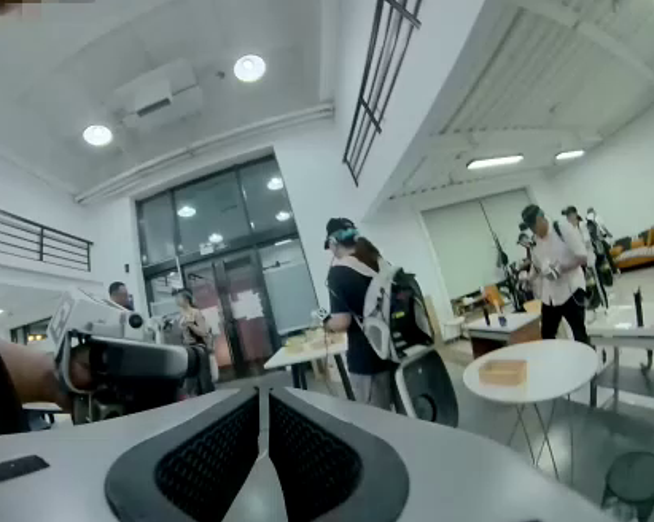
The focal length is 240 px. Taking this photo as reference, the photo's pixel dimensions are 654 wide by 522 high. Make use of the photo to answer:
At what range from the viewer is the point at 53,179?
282.0 cm

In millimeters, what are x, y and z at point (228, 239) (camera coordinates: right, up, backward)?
(-2023, 465, -4703)

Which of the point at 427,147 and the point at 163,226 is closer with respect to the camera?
the point at 427,147

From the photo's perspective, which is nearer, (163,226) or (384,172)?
(384,172)

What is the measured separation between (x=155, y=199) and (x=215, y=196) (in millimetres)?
1600

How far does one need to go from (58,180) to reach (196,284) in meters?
3.915

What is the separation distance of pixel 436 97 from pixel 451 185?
332.6 cm

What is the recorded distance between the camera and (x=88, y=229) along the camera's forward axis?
377.1 cm

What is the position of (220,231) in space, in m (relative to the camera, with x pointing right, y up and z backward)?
(-2.216, 0.646, -4.720)

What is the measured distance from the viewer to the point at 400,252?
4.698 m

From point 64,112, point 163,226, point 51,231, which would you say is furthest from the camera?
point 163,226

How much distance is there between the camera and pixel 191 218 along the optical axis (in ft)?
15.468

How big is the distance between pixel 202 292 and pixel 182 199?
223.6 centimetres

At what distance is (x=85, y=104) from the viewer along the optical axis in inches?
89.45

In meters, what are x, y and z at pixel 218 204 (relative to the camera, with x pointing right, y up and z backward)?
(-2.301, 1.266, -4.813)

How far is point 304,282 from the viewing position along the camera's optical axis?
184.93 inches

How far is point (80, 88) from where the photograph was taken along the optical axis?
1.992 meters

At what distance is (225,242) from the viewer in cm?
468.4

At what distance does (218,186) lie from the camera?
4.873m

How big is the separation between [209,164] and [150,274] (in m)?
2.800

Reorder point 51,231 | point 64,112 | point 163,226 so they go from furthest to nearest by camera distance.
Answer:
1. point 163,226
2. point 51,231
3. point 64,112

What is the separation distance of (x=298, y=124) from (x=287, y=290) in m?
3.563
